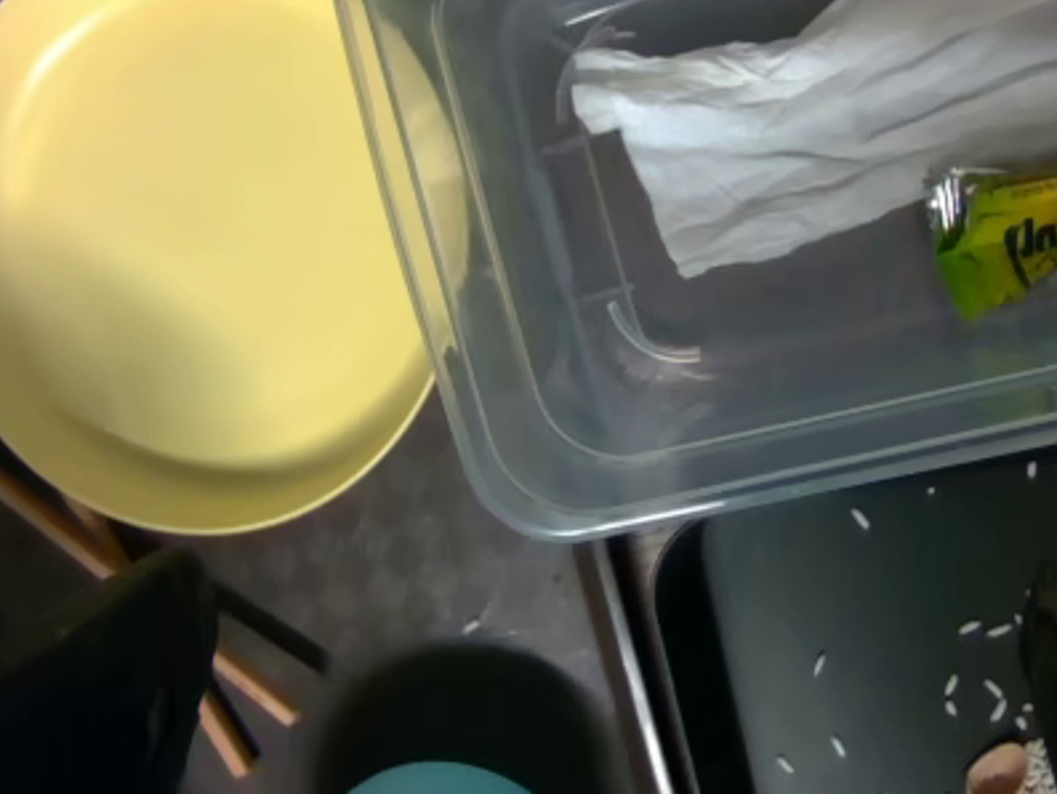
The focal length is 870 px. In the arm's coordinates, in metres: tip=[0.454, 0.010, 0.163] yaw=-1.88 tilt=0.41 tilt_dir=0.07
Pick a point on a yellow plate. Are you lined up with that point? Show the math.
Yellow plate: at (163, 273)
Spot straight below the gripper: (671, 469)
Error right in the picture ≈ -0.177 m
Error up in the picture ≈ 0.037 m
Picture right, in the arm's axes = (cos(yaw), sin(yaw)) = (cos(-1.88), sin(-1.88)) = (-0.304, -0.953)
Picture up, in the arm's axes = (-sin(yaw), cos(yaw)) = (0.953, -0.304)
Move = error right × picture right + error up × picture up = -0.177 × (-0.304, -0.953) + 0.037 × (0.953, -0.304) = (0.089, 0.157) m
Goal = tip + move = (0.454, 0.010) + (0.089, 0.157) = (0.543, 0.167) m
Distance to move = √(0.089² + 0.157²) = 0.180 m
Lined up (within 0.02 m)? 0.180 ≥ 0.02, so no
